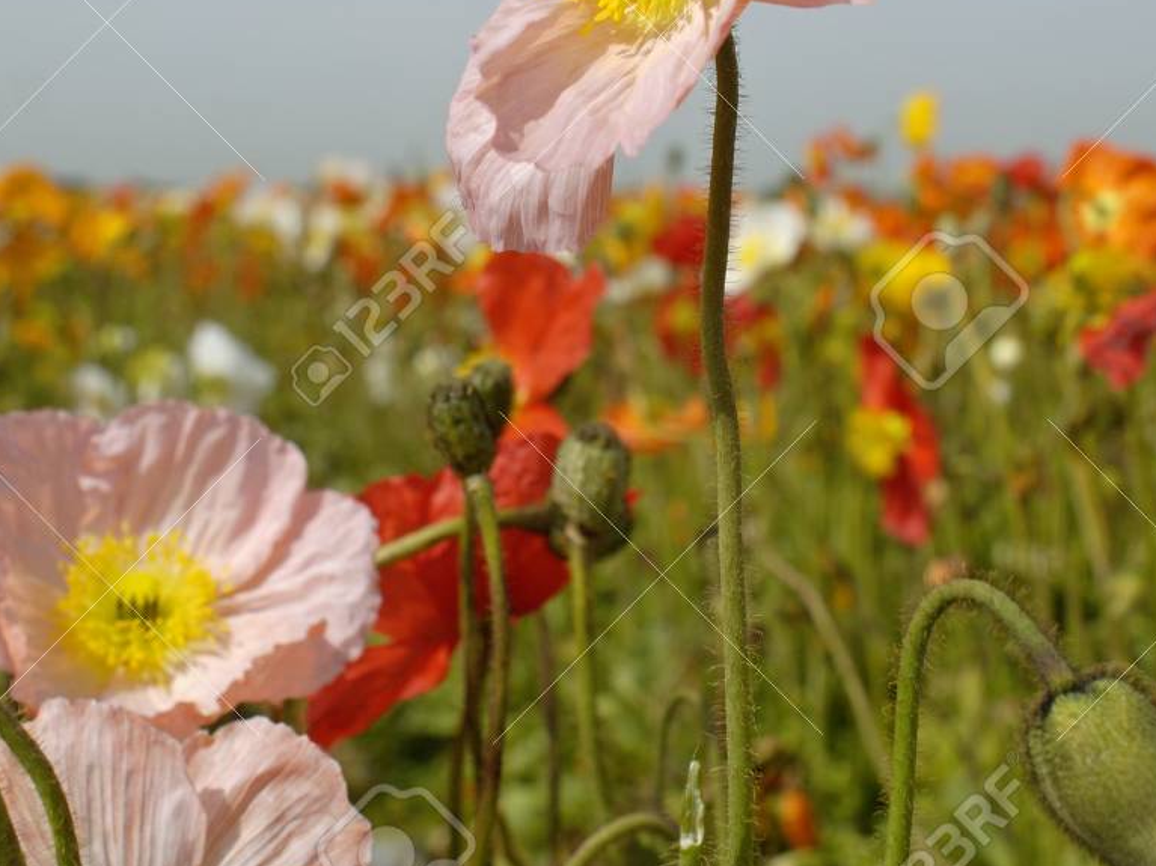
real distance the red poppy flower at column 433, row 585 to the fuzzy bud casing at column 1123, row 785 (centimeters) = 12.0
the red poppy flower at column 433, row 585-the fuzzy bud casing at column 1123, row 785 closer to camera = fuzzy bud casing
point column 124, row 521–point column 130, row 517 distance (centimeters) = 0.1
range to point column 124, row 521 (centimeters) = 31.1
straight-line distance point column 252, row 673 to point column 621, row 33 (centimeters) = 9.6
point column 130, row 517 depth (from camera) (centimeters) = 31.2
